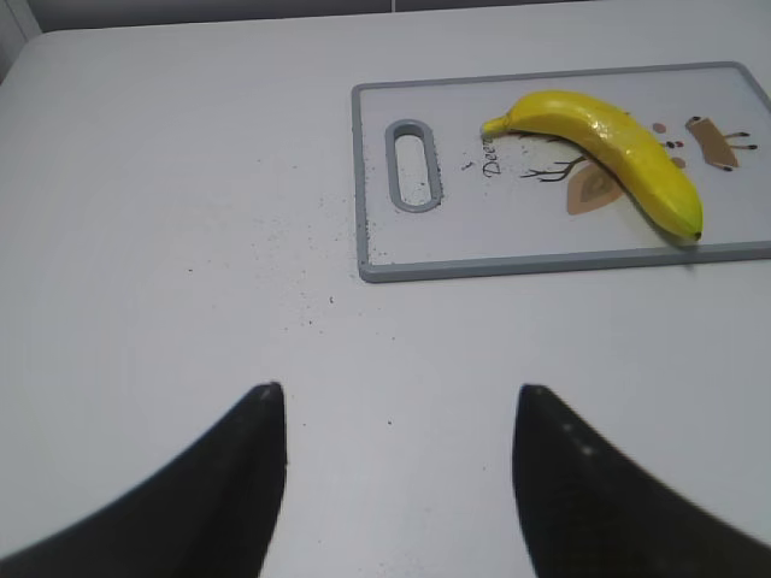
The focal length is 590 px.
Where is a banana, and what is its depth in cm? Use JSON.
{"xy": [610, 152], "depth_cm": 45.7}
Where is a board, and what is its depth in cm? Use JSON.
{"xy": [505, 246], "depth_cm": 43.3}
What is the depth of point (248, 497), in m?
0.094
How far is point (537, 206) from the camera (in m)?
0.456
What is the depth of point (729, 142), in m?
0.485
